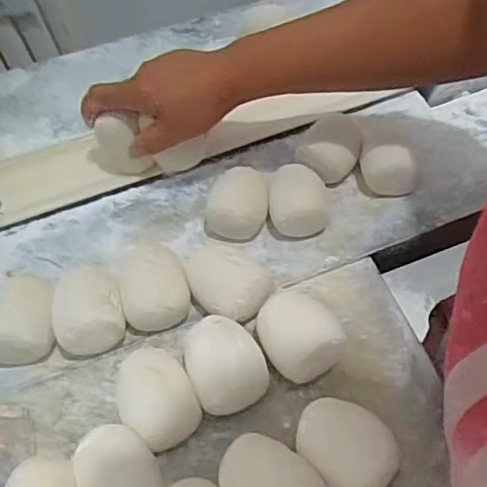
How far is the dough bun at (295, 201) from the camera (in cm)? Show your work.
Edges: (298, 163), (298, 238)
Physical size ≈ 6.4 cm
Size in pixels = 238 − 163 = 75 px
Focal length ≈ 570 px
Depth = focal length × physical size / size in pixels = 570 × 6.4 / 75 = 48.6 cm
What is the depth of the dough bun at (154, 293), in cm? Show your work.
Edges: (153, 243), (153, 332)
Physical size ≈ 6.8 cm
Size in pixels = 332 − 243 = 89 px
Depth = focal length × physical size / size in pixels = 570 × 6.8 / 89 = 43.6 cm
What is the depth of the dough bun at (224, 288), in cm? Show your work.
Edges: (190, 253), (260, 308)
Physical size ≈ 6.8 cm
Size in pixels = √((260 − 190)² + (308 − 253)²) = 89 px
Depth = focal length × physical size / size in pixels = 570 × 6.8 / 89 = 43.6 cm
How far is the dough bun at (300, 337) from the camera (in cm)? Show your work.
Edges: (265, 302), (331, 368)
Physical size ≈ 6.7 cm
Size in pixels = √((331 − 265)² + (368 − 302)²) = 93 px
Depth = focal length × physical size / size in pixels = 570 × 6.7 / 93 = 41.1 cm
